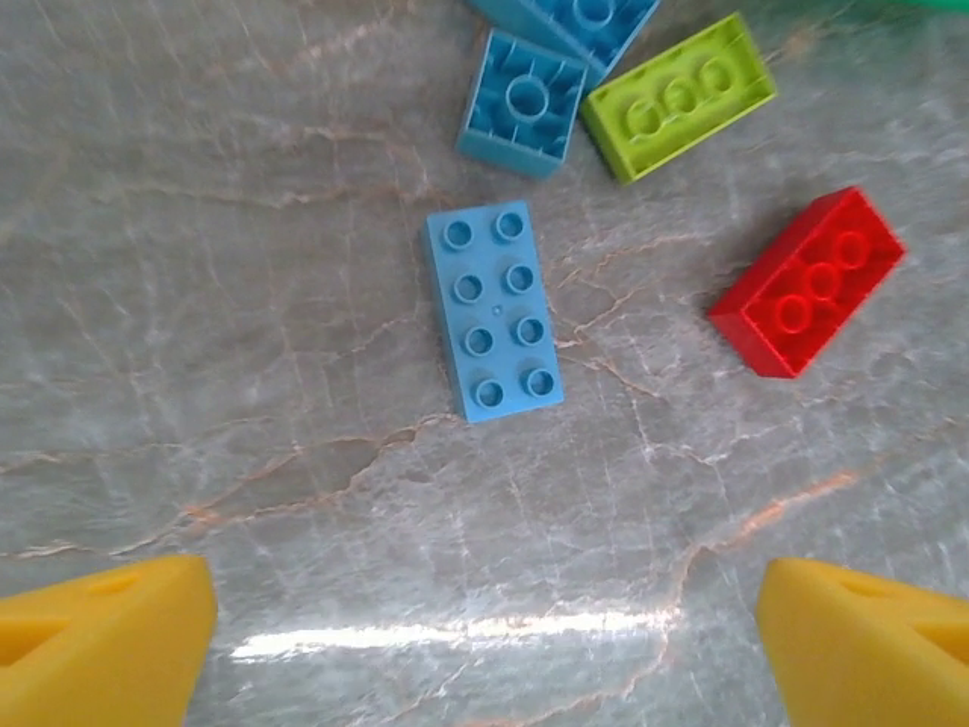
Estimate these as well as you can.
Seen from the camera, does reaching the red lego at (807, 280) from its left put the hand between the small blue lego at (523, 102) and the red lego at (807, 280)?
Yes.
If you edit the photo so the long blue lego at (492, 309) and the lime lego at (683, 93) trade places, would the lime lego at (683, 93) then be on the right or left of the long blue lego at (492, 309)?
Left.
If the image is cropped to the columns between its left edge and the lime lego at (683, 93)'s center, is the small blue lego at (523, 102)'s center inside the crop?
Yes.
